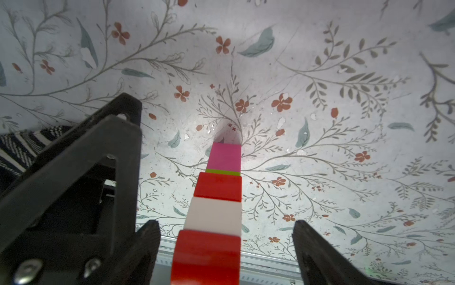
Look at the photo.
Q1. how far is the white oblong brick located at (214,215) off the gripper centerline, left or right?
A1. left: 0.7cm

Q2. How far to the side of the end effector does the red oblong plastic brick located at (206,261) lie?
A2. left: 1.0cm

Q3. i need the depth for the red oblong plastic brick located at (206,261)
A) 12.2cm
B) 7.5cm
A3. B

